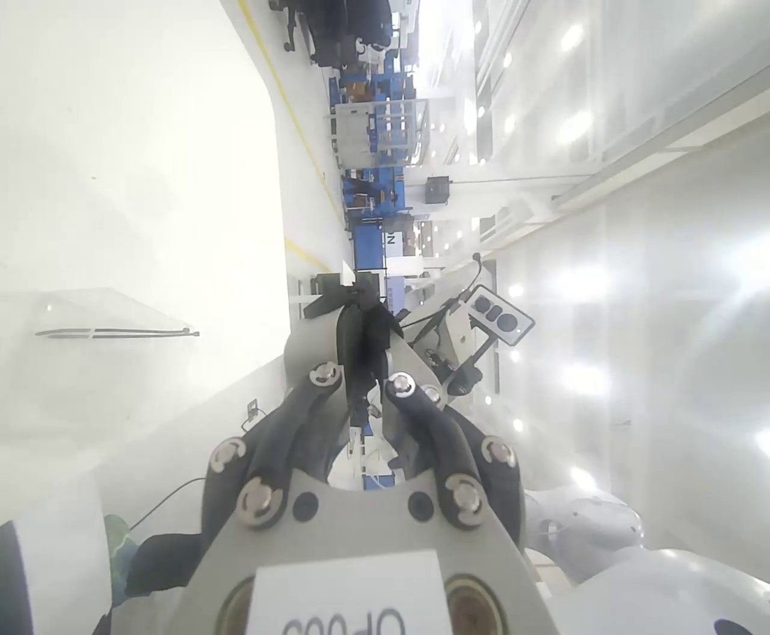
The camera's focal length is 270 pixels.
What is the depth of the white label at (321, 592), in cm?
4.7
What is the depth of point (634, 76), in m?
3.651
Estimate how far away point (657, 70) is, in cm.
343.5
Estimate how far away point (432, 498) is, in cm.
6.1
